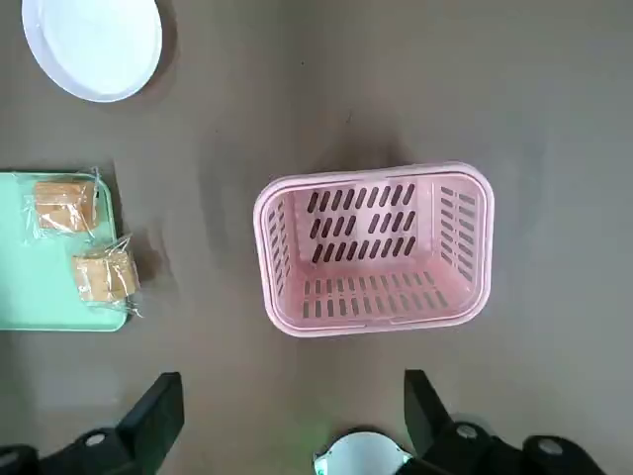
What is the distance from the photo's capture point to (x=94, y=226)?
583 mm

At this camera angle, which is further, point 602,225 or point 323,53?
point 602,225

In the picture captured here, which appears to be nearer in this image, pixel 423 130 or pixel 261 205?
pixel 261 205

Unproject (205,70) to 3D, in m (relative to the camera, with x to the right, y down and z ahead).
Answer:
(-0.158, -0.237, 0.536)

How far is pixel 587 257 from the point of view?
602 millimetres

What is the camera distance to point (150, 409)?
0.112 metres

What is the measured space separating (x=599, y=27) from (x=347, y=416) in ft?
2.337

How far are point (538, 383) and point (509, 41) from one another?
560 mm

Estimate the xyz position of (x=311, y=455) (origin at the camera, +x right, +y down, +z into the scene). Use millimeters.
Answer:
(-13, 412, 724)

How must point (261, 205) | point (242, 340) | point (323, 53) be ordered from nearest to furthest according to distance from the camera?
point (261, 205)
point (323, 53)
point (242, 340)

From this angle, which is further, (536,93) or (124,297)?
(124,297)

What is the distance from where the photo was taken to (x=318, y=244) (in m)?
0.603

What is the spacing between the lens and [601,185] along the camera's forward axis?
569 mm

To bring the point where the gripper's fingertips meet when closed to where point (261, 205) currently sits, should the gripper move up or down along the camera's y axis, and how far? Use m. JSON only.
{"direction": "up", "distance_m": 0.093}

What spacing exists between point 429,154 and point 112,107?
0.469 metres

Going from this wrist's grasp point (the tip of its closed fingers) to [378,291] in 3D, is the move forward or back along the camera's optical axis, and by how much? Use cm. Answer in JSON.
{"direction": "forward", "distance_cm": 39.4}

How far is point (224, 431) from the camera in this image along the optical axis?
713 mm

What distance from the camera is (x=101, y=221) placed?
601mm

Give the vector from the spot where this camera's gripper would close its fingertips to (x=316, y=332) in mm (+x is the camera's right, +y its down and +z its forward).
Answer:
(8, 61, 316)

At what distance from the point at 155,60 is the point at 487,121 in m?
0.471

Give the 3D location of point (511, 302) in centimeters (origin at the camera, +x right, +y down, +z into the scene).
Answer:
(31.9, 10.4, 62.6)

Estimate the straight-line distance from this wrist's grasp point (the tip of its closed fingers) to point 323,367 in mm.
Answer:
541

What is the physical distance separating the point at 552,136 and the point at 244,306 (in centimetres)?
53.8

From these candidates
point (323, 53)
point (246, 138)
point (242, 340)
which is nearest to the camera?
point (323, 53)

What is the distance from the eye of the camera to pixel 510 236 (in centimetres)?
59.5

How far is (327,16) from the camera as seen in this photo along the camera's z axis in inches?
20.20

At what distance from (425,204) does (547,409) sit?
1.474ft
